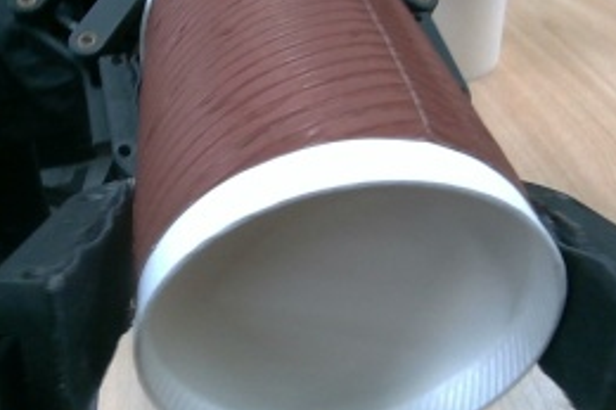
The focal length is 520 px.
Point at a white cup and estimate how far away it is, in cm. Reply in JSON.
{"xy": [470, 13], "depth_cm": 32.6}
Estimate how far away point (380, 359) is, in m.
0.080
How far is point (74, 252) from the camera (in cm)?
7.2
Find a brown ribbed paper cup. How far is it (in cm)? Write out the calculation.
Location: (351, 297)
Endpoints: (138, 182), (517, 182)
Size in pixels = 517 - 138 = 379 px
Actual size ≈ 5.4 cm
Depth = focal length * actual size / size in pixels = 520 * 5.4 / 379 = 7.4 cm
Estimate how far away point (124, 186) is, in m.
0.094
